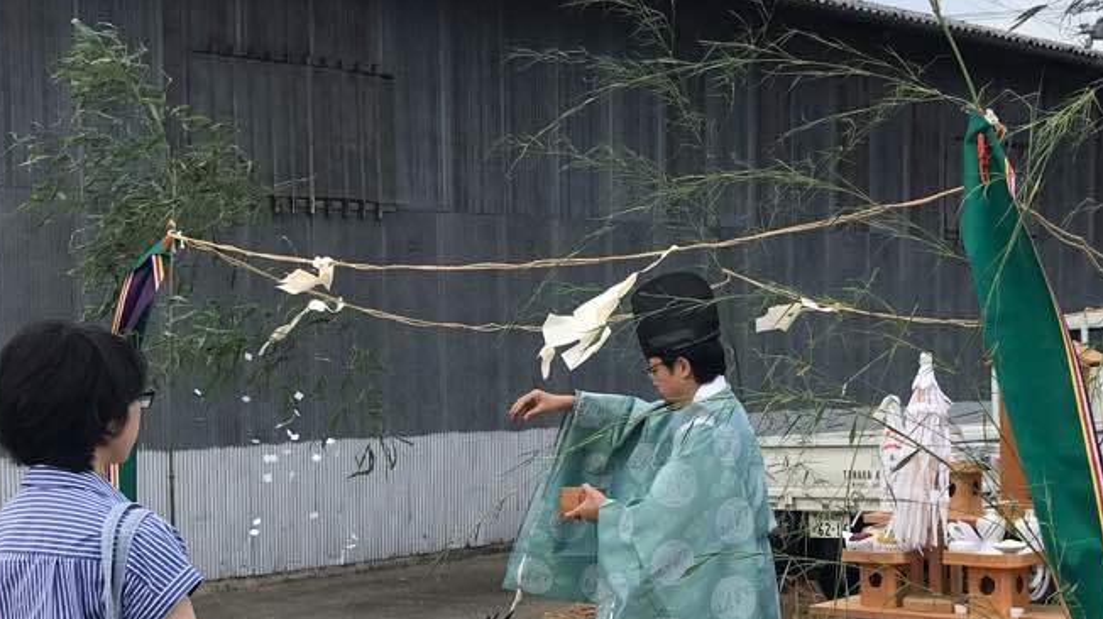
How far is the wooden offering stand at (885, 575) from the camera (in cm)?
503.9
